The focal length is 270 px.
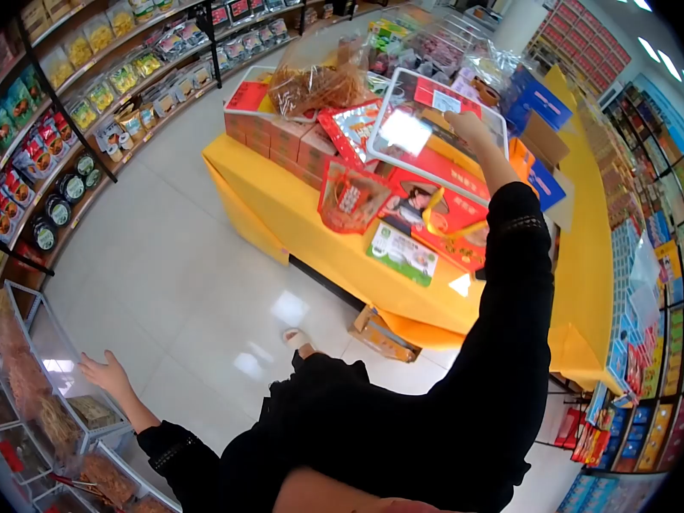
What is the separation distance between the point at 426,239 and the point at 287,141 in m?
0.500

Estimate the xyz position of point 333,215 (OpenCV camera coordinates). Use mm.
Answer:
(-22, -112, 713)

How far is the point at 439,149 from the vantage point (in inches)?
22.56

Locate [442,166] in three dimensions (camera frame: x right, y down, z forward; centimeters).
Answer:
(23.9, -20.9, 56.6)

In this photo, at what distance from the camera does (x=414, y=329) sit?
108.5cm

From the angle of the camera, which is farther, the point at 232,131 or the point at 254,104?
the point at 232,131

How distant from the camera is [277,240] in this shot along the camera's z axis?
1.136m

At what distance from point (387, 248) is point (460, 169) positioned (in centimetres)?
30.7

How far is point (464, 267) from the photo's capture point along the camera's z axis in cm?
78.2

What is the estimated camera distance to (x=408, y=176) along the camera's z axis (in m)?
0.621

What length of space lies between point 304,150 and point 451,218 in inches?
17.22

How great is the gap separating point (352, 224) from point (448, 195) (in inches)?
10.78

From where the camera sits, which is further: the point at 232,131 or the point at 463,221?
the point at 232,131

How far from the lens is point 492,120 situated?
2.805 ft

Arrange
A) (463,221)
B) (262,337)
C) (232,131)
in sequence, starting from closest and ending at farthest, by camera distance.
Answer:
(463,221) → (232,131) → (262,337)

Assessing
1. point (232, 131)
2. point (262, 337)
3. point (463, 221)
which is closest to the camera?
point (463, 221)

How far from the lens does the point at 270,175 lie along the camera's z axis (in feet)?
2.620

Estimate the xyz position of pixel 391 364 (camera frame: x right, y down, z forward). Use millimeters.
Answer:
(227, 490, 1113)

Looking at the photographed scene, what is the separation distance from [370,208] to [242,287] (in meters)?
0.974

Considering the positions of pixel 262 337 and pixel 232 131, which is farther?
pixel 262 337

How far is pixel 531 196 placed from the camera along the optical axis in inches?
11.68

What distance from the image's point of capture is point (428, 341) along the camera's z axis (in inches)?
42.39

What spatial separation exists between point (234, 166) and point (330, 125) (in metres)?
0.365
